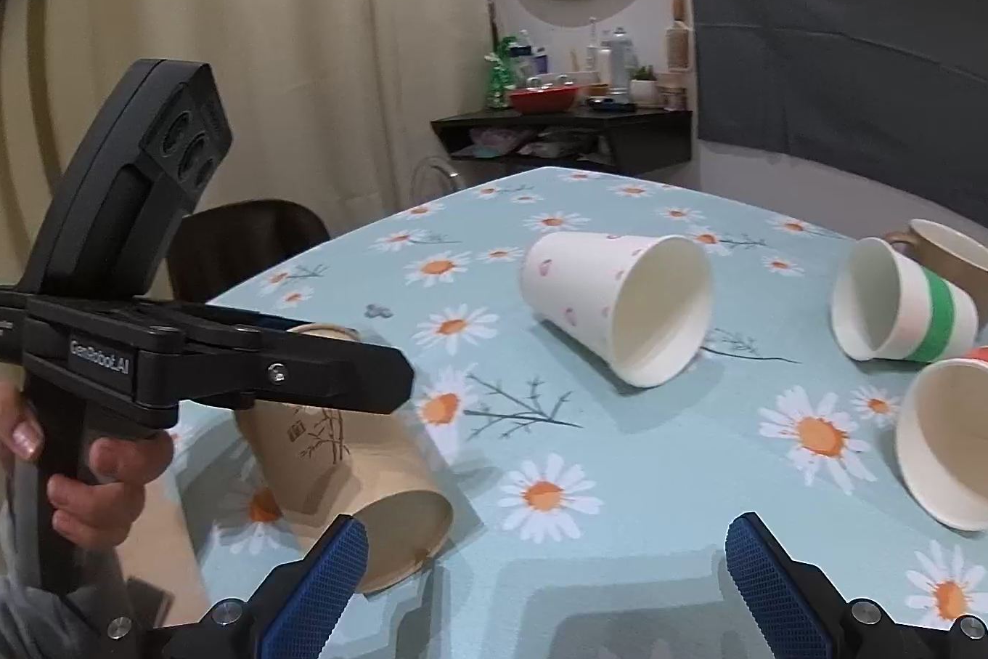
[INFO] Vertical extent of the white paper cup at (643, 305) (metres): 0.068
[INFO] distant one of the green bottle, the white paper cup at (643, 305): green bottle
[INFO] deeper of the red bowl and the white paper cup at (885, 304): red bowl
